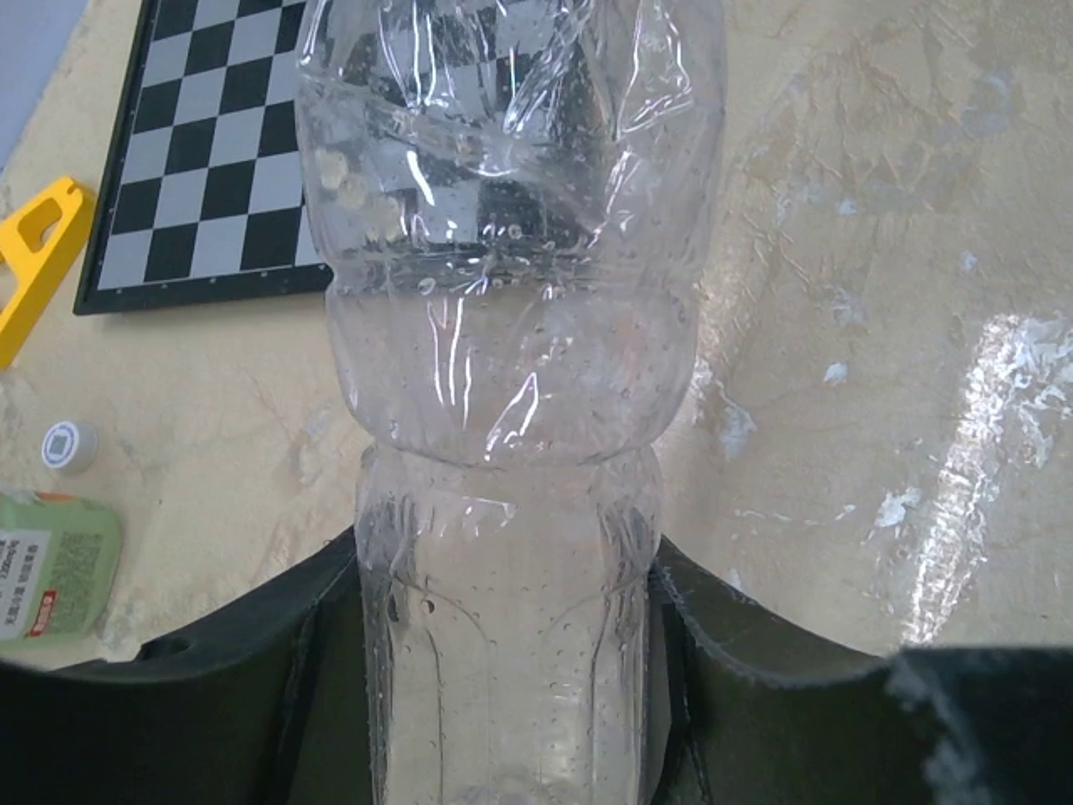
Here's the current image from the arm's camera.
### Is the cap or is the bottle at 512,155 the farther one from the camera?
cap

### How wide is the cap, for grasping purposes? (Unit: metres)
0.032

